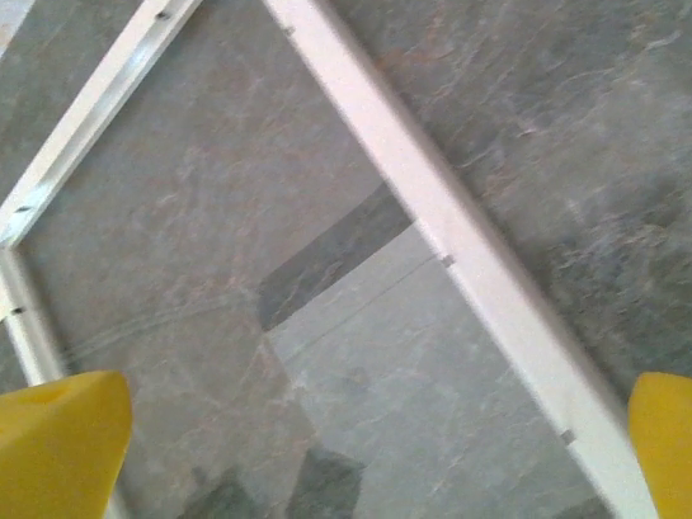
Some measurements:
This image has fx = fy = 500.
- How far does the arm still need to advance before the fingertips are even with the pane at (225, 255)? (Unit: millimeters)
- Around 193 mm
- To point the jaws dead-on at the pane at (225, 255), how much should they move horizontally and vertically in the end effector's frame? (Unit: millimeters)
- Left 94 mm and down 86 mm
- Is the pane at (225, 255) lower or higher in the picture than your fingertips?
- Higher
